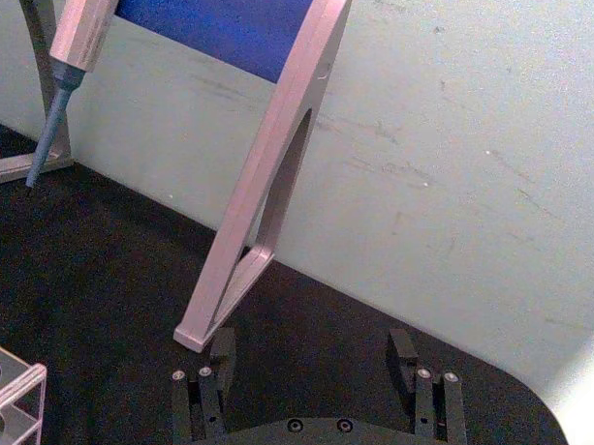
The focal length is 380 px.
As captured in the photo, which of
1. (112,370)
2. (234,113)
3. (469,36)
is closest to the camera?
(112,370)

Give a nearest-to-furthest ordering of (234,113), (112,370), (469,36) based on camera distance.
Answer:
1. (112,370)
2. (469,36)
3. (234,113)

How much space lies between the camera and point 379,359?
36.4 centimetres

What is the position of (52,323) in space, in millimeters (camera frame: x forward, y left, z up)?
(276, 179, -74)

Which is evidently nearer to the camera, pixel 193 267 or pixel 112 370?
pixel 112 370

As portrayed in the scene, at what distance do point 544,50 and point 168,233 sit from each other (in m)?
0.40

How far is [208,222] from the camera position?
1.527ft

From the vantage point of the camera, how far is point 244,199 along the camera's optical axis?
0.27 meters

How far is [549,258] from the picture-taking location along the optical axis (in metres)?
0.38

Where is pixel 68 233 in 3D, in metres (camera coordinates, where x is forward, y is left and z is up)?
(0.362, 0.219, -0.011)

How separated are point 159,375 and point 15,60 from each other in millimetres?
444

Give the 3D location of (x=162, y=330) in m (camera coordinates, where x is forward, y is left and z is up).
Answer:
(0.305, 0.108, -0.087)

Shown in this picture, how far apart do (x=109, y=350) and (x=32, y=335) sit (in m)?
0.05

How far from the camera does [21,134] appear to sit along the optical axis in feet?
1.61

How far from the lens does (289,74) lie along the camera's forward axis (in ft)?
0.83

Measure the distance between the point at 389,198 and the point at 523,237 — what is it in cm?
13.6

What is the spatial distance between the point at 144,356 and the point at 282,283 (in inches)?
6.49

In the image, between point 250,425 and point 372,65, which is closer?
point 250,425

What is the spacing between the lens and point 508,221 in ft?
1.23

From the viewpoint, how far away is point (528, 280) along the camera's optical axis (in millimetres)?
388

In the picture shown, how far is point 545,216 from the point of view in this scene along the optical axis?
36.3cm

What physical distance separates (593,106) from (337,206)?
0.24m

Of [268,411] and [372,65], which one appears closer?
[268,411]
